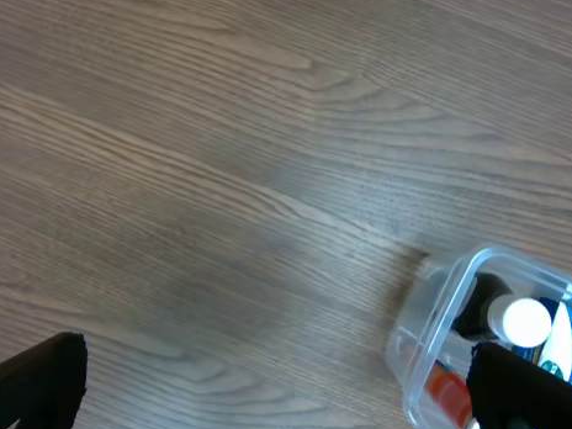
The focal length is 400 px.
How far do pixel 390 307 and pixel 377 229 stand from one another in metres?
0.070

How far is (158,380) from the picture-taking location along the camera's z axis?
350mm

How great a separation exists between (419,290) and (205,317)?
192 millimetres

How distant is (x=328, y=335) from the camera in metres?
0.356

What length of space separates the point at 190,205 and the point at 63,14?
0.689ft

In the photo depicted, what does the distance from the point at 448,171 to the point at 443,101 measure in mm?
64

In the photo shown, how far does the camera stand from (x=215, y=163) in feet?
1.168

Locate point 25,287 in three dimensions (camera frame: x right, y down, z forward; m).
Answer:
(-0.232, 0.065, 0.348)

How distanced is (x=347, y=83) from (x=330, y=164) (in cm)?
7.5

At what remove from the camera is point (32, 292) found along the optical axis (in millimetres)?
348

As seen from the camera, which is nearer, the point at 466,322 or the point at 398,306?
the point at 466,322

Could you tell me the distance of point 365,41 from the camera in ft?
1.194

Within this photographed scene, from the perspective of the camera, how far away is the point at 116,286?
1.149 ft

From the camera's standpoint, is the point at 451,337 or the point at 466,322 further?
the point at 451,337

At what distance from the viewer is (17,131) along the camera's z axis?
35.1 centimetres

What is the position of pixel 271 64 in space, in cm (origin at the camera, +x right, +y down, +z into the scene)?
(-1.3, -13.5, 36.0)

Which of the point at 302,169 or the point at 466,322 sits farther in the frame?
the point at 302,169

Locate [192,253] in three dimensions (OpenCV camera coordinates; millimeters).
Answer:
(-83, 34, 353)

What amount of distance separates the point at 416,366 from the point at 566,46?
323mm

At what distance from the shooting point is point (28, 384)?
2.88 inches

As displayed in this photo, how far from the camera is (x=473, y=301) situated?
28.2 cm
